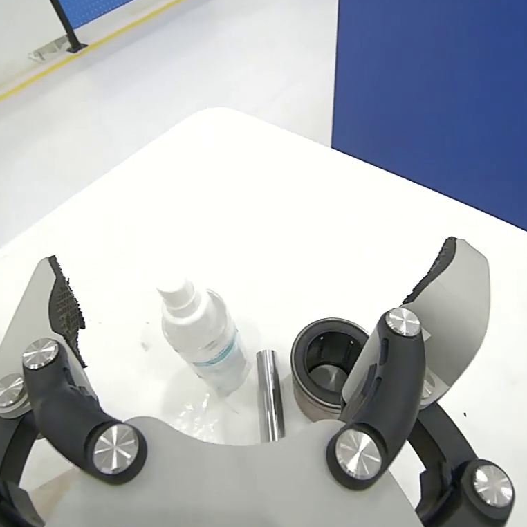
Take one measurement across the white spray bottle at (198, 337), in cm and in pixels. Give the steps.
Real size: about 3.7 cm
Edges: (174, 350), (232, 320)
Apparent size = sqrt((232 - 174)^2 + (350 - 320)^2) = 65 px
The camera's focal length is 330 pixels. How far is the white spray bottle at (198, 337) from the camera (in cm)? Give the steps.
Depth = focal length * real size / apparent size = 330 * 3.7 / 65 = 18.8 cm
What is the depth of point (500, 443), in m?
0.207
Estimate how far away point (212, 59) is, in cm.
203.9
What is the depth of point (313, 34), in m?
2.043
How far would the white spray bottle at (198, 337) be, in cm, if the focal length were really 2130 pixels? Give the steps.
Depth = focal length * real size / apparent size = 2130 * 3.7 / 65 = 121.2 cm
